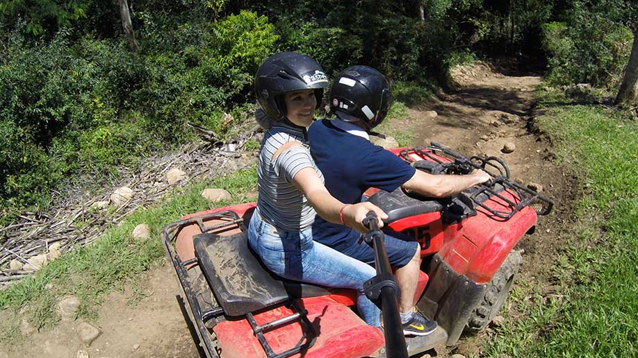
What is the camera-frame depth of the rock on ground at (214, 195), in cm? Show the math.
Edge pixels: (200, 195), (231, 195)
True size parallel to the image plane ≈ 36.0 cm
Apparent size = 231 - 200 = 31 px
Focal length ≈ 460 px
Depth = focal length × true size / apparent size = 460 × 36.0 / 31 = 534.2 cm
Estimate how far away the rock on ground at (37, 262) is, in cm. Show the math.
Edge pixels: (22, 267), (48, 259)
True size parallel to the image plane ≈ 28.3 cm
Apparent size = √((48 - 22)² + (267 - 259)²) = 27 px
Depth = focal length × true size / apparent size = 460 × 28.3 / 27 = 482.1 cm
